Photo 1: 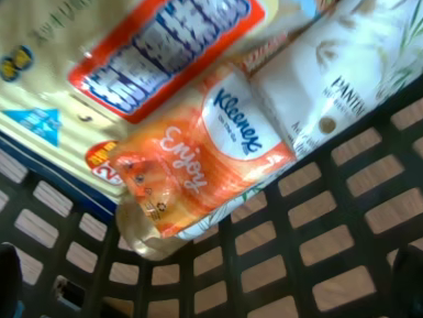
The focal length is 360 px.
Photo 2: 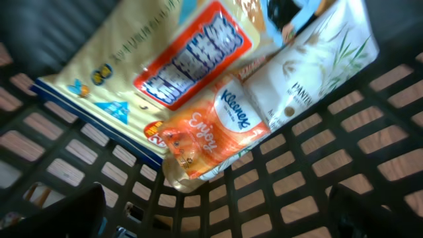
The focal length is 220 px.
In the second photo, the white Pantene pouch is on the right.
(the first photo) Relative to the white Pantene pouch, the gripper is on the left.
